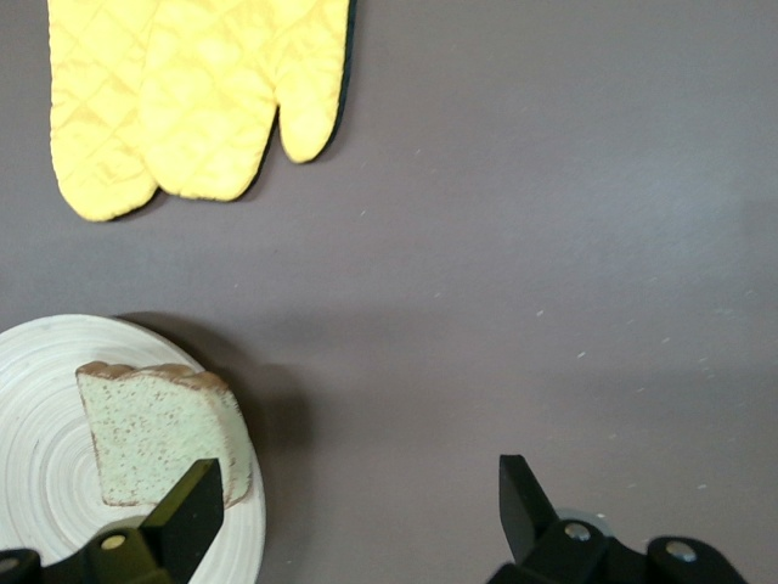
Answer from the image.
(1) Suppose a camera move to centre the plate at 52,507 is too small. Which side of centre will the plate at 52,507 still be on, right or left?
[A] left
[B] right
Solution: [A] left
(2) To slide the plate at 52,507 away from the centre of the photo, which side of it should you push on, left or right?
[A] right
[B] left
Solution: [A] right
